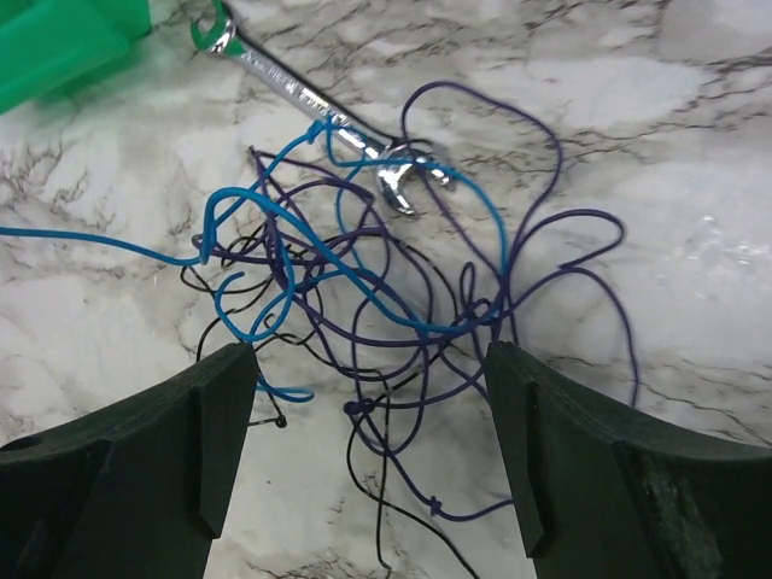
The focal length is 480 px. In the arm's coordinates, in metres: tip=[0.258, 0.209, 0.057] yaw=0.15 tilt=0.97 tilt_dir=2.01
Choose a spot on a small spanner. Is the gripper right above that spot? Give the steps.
Small spanner: pixel (223, 41)
Going straight down, the gripper lands at: (413, 345)
Gap right in the picture ≈ -0.086 m
Gap up in the picture ≈ 0.137 m
Picture right, in the arm's axes = (cos(yaw), sin(yaw)) = (cos(0.15), sin(0.15)) = (0.989, 0.149)
Picture up, in the arm's axes = (-sin(yaw), cos(yaw)) = (-0.149, 0.989)
Move = gap right × picture right + gap up × picture up = -0.086 × (0.989, 0.149) + 0.137 × (-0.149, 0.989) = (-0.105, 0.123) m
Goal = tip + move = (0.258, 0.209) + (-0.105, 0.123) = (0.153, 0.332) m
Distance to move = √((-0.105)² + 0.123²) = 0.162 m
Lined up (within 0.02 m)? 0.162 ≥ 0.02, so no
